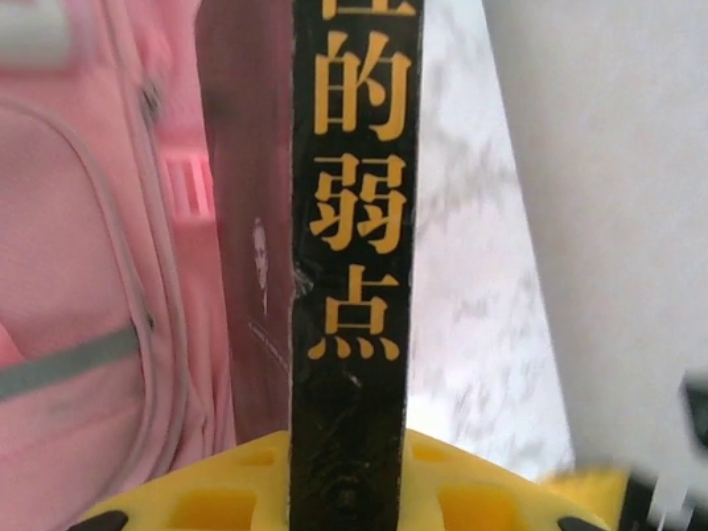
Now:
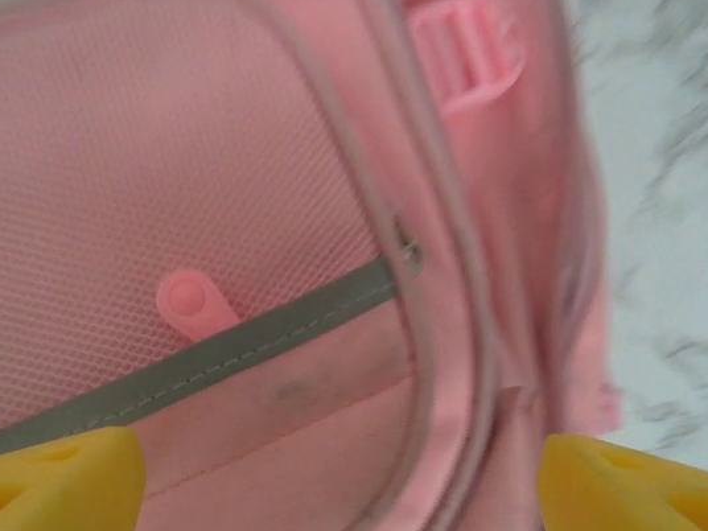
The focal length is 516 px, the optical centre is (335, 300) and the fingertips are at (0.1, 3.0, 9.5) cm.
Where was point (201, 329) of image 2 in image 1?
out of view
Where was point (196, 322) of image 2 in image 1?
out of view
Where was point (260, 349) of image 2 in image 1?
[37, 380]
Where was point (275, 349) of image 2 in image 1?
[47, 381]
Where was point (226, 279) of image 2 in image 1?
[13, 324]
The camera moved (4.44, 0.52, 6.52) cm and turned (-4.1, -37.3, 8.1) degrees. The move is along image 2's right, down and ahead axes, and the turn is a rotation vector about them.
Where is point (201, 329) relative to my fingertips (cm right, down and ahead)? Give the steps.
Match in image 1: out of view, so can't triangulate
Depth by eye ≈ 12.0 cm
Right of the camera = (x - centre x) · depth / focal length = (201 - 335) · 12.0 / 516 = -3.1 cm
Down from the camera = (y - centre y) · depth / focal length = (329 - 300) · 12.0 / 516 = 0.7 cm
Offset = (right, down, depth) - fingertips = (-3.1, 0.7, 12.0) - (0.1, 3.0, 9.5) = (-3.2, -2.3, 2.5) cm
Between the fingers? no
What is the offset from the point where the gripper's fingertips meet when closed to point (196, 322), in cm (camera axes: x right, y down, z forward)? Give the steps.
Match in image 1: out of view, so can't triangulate
Depth by eye ≈ 12.0 cm
Right of the camera = (x - centre x) · depth / focal length = (196 - 335) · 12.0 / 516 = -3.2 cm
Down from the camera = (y - centre y) · depth / focal length = (322 - 300) · 12.0 / 516 = 0.5 cm
Offset = (right, down, depth) - fingertips = (-3.2, 0.5, 12.0) - (0.1, 3.0, 9.5) = (-3.3, -2.5, 2.5) cm
Between the fingers? no
